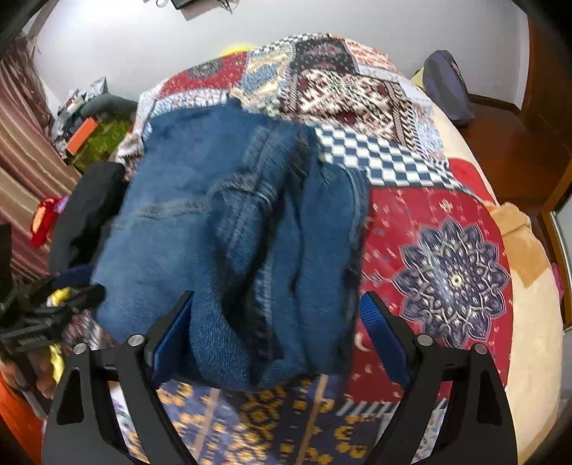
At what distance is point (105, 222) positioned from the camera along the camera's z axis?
304 millimetres

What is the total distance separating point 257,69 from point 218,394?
617 mm

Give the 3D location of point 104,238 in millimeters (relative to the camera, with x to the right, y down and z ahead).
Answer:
(-251, 2, 244)

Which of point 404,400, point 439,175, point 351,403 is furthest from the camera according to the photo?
point 439,175

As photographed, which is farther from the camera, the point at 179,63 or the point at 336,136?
the point at 179,63

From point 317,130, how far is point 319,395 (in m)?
0.282

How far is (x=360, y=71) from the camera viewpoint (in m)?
0.324

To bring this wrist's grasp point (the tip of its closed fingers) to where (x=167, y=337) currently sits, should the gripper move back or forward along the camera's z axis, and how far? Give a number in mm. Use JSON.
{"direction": "back", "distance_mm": 58}

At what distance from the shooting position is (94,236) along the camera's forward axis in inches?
10.89

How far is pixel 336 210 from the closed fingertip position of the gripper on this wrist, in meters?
0.085

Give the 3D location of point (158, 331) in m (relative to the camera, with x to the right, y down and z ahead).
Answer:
(-0.048, 0.037, 0.073)

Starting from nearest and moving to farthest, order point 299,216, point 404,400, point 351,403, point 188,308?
1. point 404,400
2. point 188,308
3. point 351,403
4. point 299,216

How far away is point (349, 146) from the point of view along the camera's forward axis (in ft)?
0.790

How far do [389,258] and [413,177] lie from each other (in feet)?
0.346

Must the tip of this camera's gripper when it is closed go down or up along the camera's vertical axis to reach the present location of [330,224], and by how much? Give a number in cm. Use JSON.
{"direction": "up", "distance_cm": 4.6}

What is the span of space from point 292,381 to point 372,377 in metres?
0.057

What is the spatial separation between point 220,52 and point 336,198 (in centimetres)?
134.7

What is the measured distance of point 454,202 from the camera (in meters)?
0.170

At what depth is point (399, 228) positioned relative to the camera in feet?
0.595

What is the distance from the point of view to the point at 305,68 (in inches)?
13.33

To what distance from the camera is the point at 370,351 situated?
13.4 centimetres

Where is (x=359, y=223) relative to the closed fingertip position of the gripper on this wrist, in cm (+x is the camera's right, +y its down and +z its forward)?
(6.4, -4.8, 4.1)

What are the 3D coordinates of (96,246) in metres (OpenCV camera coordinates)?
(-0.311, 0.017, 0.280)

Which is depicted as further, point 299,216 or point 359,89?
point 359,89

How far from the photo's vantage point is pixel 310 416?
0.111m

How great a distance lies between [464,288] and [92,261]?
43.6 cm

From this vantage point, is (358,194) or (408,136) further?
(408,136)
